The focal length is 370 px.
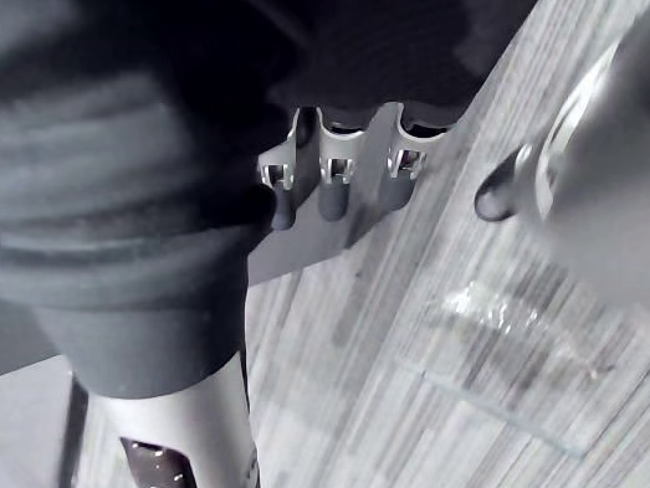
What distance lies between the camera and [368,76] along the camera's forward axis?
0.078m

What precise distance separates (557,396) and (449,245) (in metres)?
0.284

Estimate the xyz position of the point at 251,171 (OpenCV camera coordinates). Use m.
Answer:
(-0.012, -0.012, 0.062)

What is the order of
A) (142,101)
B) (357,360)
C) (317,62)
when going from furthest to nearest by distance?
(357,360), (317,62), (142,101)

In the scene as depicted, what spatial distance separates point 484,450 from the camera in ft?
2.111

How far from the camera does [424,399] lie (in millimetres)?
665

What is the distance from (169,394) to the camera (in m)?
0.059

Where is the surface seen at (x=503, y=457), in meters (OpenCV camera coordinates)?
(0.297, 0.357, 0.634)

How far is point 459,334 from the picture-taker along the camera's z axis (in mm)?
630

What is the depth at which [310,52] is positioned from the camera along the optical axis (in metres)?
0.066

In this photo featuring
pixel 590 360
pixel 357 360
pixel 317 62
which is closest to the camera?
pixel 317 62

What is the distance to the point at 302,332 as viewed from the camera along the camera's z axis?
0.728m

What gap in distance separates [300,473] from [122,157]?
2.907 ft

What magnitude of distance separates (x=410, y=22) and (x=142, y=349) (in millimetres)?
70

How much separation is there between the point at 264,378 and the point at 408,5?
2.600 ft

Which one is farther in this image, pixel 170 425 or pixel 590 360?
pixel 590 360

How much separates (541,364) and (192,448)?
657 millimetres

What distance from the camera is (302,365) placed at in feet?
2.425

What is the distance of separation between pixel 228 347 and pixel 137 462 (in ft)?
0.081

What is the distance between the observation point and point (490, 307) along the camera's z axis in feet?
1.995

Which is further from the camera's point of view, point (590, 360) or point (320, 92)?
point (590, 360)

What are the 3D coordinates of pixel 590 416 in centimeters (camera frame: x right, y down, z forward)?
(40.1, 26.2, 58.3)

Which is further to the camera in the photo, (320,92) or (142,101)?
(320,92)
